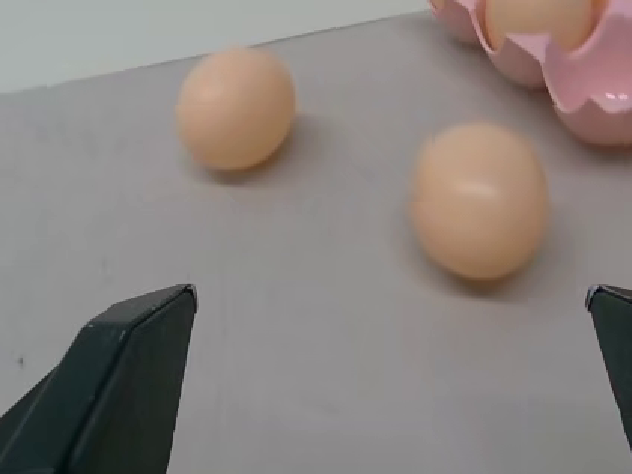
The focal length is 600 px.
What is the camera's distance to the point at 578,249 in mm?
174

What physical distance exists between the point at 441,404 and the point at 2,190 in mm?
177

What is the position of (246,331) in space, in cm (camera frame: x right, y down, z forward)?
(-1.9, 2.6, 16.4)

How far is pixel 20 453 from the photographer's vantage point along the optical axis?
0.196 feet

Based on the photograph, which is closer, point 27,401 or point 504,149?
point 27,401

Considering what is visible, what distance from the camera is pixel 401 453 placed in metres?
0.13

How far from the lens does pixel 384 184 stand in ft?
0.68

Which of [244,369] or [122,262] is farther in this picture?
[122,262]

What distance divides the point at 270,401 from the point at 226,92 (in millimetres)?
109

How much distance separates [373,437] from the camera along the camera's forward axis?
135 millimetres

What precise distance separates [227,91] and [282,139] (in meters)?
0.03

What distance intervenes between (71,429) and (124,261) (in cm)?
13.5

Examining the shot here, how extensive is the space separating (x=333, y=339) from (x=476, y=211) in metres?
0.05

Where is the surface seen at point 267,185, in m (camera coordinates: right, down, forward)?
(-0.017, -0.018, 0.215)

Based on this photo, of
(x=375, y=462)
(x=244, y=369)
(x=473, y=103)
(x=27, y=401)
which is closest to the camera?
(x=27, y=401)

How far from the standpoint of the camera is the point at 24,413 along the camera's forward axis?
0.06 metres

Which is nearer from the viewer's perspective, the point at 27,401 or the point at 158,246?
the point at 27,401

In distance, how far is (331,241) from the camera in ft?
0.62

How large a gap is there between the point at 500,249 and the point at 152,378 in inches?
4.36

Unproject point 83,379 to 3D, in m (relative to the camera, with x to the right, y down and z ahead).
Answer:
(-0.027, 0.016, 0.067)

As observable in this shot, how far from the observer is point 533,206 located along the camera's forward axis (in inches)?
6.38

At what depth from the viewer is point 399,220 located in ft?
0.63

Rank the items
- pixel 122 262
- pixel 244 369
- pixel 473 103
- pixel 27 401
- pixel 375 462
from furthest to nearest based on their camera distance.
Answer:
pixel 473 103 > pixel 122 262 > pixel 244 369 > pixel 375 462 > pixel 27 401
